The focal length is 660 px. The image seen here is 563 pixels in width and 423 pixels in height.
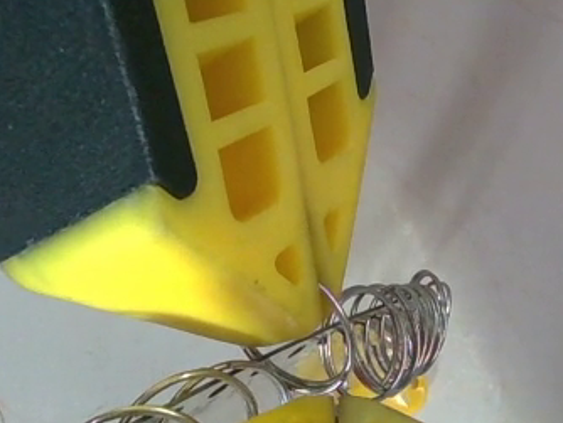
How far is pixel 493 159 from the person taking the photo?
12.78 inches

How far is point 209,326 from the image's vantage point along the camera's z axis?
88 mm

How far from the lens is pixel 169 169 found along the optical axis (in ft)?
0.222

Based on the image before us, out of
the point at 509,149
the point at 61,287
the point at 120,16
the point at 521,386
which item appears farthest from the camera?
the point at 509,149

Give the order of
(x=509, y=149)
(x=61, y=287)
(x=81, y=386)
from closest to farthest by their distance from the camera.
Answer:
1. (x=61, y=287)
2. (x=81, y=386)
3. (x=509, y=149)

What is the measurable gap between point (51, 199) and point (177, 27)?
0.024 meters

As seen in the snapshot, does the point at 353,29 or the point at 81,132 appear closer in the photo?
the point at 81,132

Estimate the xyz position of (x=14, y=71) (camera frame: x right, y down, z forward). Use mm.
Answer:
(-28, -15, 70)

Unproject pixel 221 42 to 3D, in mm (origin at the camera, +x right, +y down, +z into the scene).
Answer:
(-7, -19, 74)

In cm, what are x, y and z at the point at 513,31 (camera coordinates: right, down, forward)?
(13.4, -10.4, 37.0)

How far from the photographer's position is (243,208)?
0.083m

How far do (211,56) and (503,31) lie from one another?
336 mm

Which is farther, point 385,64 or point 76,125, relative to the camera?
point 385,64

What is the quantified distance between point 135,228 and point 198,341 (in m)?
0.199

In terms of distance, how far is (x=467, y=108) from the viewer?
1.108ft

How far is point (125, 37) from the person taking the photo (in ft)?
0.204

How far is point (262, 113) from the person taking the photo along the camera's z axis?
0.080 metres

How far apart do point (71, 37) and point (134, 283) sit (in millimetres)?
29

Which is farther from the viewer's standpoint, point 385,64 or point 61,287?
point 385,64

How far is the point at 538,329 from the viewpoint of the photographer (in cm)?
28.5

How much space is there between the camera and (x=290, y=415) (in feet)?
0.277

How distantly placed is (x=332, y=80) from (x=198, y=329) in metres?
0.039

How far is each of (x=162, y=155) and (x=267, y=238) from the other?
21 mm
